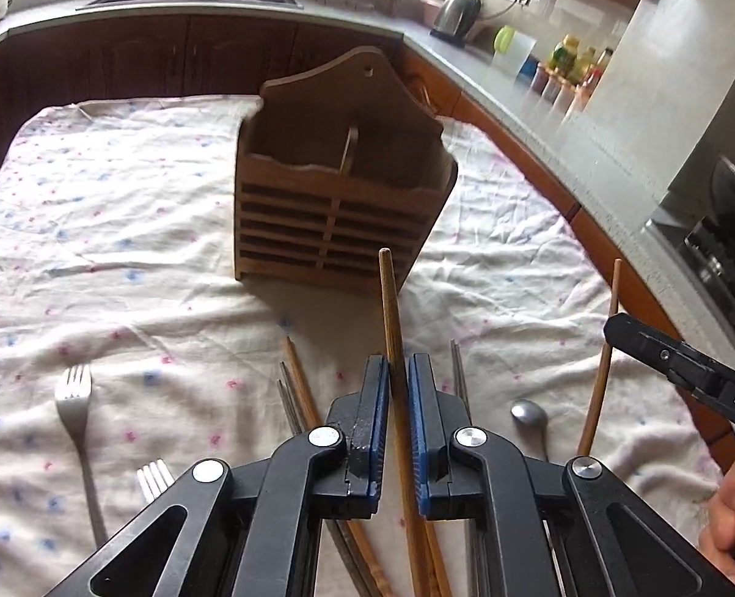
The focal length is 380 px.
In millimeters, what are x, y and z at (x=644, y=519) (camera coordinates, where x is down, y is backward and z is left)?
(40, -44, -47)

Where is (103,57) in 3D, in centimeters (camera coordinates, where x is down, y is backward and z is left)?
(-73.5, -79.1, 86.7)

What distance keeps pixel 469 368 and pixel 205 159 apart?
362 mm

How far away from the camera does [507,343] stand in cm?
33.8

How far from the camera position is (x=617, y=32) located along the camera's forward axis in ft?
2.624

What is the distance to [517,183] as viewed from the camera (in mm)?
560

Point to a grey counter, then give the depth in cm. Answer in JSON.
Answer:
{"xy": [519, 105], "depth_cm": 76.9}

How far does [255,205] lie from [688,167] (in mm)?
884

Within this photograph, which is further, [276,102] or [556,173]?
[556,173]

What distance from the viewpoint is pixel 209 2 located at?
0.838 meters

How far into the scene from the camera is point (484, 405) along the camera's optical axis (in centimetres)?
28.8

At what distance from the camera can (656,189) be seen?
657 mm

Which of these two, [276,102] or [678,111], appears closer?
[276,102]

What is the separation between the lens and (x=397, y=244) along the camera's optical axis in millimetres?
284

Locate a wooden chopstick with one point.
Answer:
(389, 309)

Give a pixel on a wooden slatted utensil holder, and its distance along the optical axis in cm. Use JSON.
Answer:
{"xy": [339, 198], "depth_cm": 24.8}

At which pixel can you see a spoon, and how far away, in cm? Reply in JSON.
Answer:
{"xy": [530, 412], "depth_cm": 28.7}

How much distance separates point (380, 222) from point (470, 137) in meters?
0.450

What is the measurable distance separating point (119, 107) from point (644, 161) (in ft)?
3.472

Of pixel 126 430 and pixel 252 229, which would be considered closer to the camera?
pixel 126 430

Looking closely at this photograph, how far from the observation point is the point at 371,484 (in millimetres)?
70
